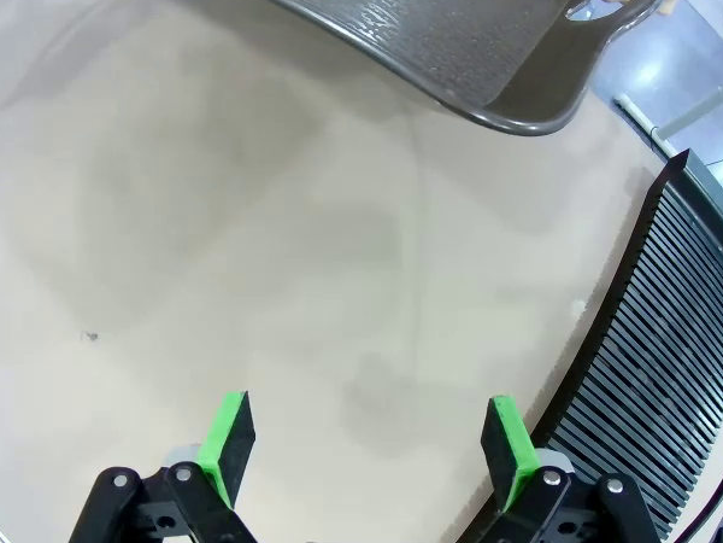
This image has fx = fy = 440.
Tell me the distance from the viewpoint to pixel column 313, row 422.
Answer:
approx. 25.3 cm
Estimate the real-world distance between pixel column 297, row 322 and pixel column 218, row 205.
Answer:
approx. 9.1 cm
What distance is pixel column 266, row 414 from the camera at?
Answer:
approx. 25.0 cm
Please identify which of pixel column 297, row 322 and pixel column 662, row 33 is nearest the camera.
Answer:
pixel column 297, row 322
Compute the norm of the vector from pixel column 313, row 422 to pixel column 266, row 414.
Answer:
approx. 2.9 cm
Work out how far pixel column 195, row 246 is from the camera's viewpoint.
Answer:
approx. 26.2 cm
